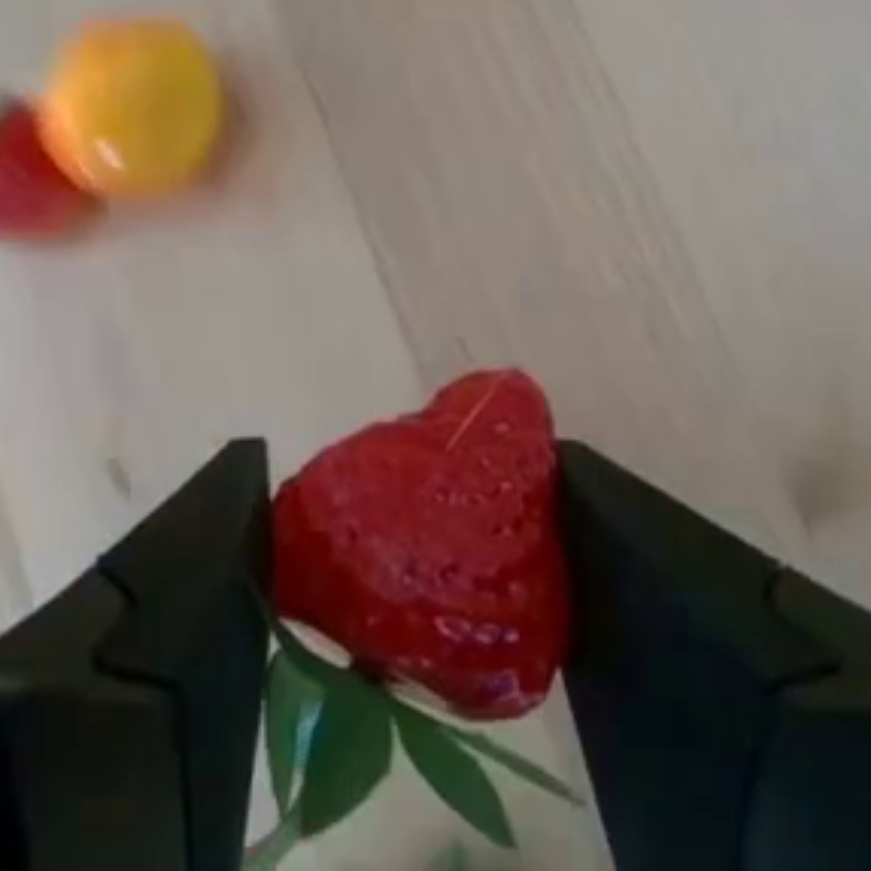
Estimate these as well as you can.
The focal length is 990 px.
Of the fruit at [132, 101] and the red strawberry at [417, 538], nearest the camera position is the red strawberry.
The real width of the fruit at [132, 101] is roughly 3.0cm.
